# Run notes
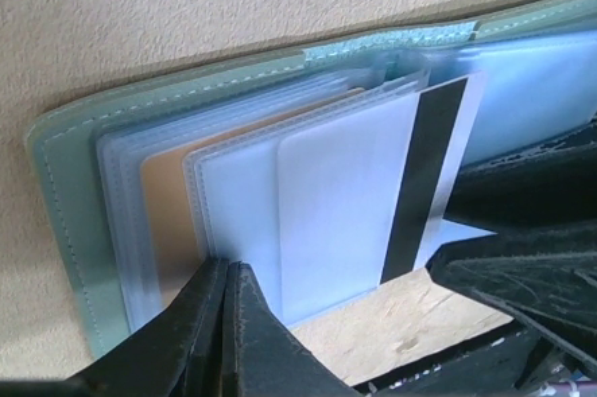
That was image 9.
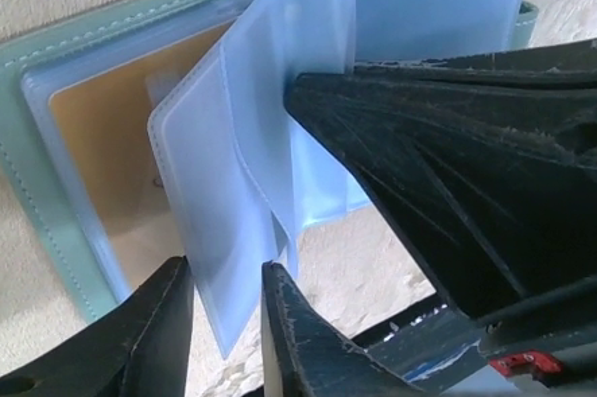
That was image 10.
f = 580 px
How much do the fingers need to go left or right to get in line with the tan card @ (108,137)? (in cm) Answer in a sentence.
In the left-right direction, the tan card @ (108,137) is displaced from the claw by 3.0 cm to the left.
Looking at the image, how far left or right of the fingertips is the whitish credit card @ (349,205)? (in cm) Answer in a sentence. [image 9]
The TCP must translate sideways to align with the whitish credit card @ (349,205), by 3.2 cm to the right.
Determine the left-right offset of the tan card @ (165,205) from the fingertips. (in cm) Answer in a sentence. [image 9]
Measured left/right from the fingertips, the tan card @ (165,205) sits 1.2 cm to the left.
